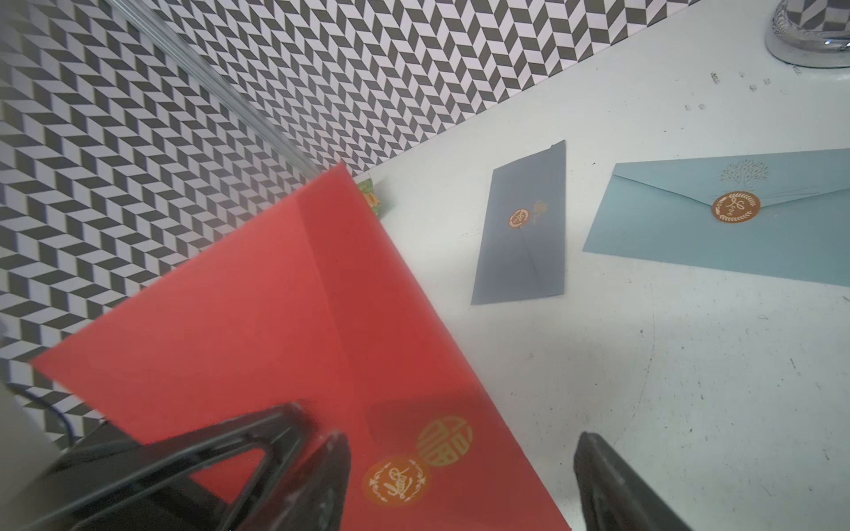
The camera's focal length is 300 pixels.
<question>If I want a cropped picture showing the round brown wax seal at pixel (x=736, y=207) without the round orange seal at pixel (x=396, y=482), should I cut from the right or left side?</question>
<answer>left</answer>
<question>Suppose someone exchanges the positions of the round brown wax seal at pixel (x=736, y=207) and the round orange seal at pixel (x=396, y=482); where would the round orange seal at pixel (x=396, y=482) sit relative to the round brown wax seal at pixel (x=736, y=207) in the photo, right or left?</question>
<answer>right</answer>
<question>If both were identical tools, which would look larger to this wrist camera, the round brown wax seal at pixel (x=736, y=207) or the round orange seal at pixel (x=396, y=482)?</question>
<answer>the round orange seal</answer>
